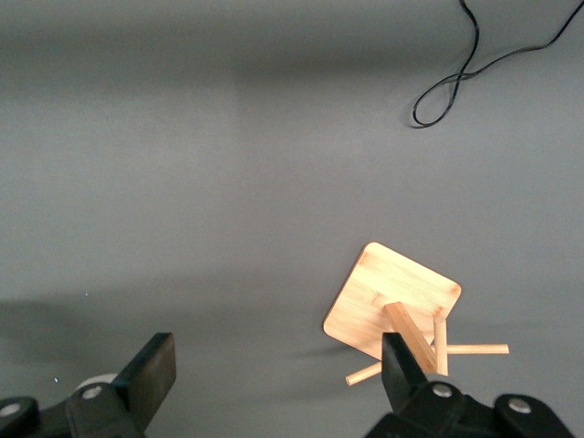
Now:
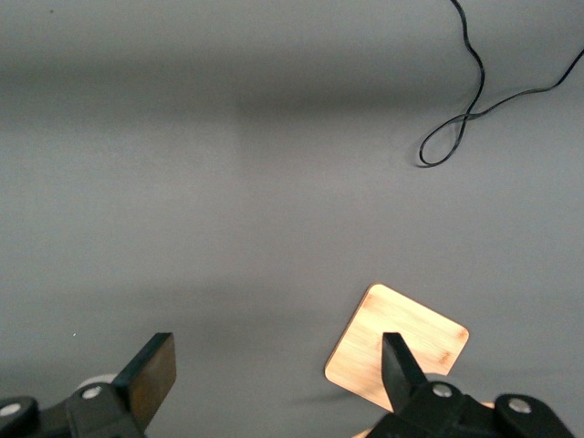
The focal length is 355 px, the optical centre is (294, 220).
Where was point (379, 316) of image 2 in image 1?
[374, 273]
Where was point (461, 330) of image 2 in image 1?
[453, 286]
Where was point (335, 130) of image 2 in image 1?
[330, 92]
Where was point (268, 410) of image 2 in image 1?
[270, 363]
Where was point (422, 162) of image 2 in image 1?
[417, 123]
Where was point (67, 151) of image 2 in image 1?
[71, 118]
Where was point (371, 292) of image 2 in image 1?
[367, 250]
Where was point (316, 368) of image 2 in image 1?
[314, 323]
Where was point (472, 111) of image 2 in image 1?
[465, 71]
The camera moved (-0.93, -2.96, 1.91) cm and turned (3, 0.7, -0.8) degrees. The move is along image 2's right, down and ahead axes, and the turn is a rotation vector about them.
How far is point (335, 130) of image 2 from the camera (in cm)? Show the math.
Same point in image 1: (330, 92)
Lens distortion: small
With the camera's turn undone = (330, 92) rotated by (-3, -0.7, 0.8) degrees = (327, 113)
Parallax in y = 113 - 130 = -17 px
Pixels from centre = 113 - 220 = -107 px
Depth = (focal length * move down - pixels from centre * move ahead) / parallax = (355 * (-2.96) - (-107) * 1.91) / (-17) = (-1050.8 - (-204.37)) / (-17) = -846.43 / (-17) = 49.8 cm
